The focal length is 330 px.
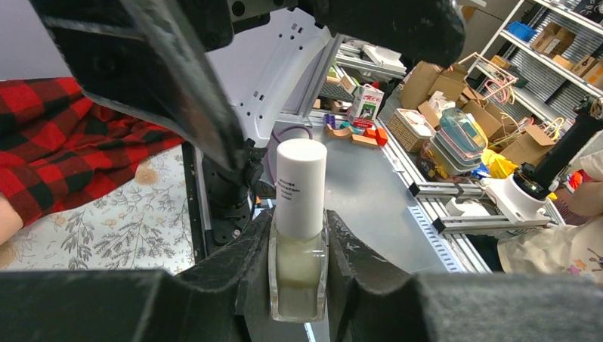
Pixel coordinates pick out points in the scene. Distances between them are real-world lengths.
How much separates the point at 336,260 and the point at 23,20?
2.443ft

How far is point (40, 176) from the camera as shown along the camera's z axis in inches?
16.89

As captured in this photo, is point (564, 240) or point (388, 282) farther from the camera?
point (564, 240)

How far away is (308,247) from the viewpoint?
0.109m

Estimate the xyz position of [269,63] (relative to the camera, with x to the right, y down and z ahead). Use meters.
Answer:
(-0.044, -0.148, 0.453)

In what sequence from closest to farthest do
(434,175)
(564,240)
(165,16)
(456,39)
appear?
(165,16) → (456,39) → (564,240) → (434,175)

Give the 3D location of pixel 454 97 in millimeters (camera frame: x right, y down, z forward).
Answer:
(1493, -719, 3152)

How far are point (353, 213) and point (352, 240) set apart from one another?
589mm

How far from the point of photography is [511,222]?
83.0 centimetres

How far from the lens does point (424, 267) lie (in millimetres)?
640

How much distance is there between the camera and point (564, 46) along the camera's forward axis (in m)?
3.435

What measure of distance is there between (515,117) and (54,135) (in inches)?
156.91

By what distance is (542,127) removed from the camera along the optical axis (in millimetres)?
3080

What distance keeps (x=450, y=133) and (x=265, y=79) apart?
92.62 inches

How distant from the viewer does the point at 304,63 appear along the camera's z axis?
45.0 centimetres

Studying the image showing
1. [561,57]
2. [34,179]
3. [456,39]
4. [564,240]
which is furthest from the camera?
[561,57]

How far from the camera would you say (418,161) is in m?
2.651

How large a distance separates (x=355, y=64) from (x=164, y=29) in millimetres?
1327

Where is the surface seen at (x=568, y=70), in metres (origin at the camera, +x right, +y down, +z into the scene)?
(2.693, -1.010, 3.233)

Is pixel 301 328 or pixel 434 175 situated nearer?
pixel 301 328

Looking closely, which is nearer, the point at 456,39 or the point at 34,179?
the point at 456,39

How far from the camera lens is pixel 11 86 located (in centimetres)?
48.0

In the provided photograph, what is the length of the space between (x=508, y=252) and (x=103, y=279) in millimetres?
1058
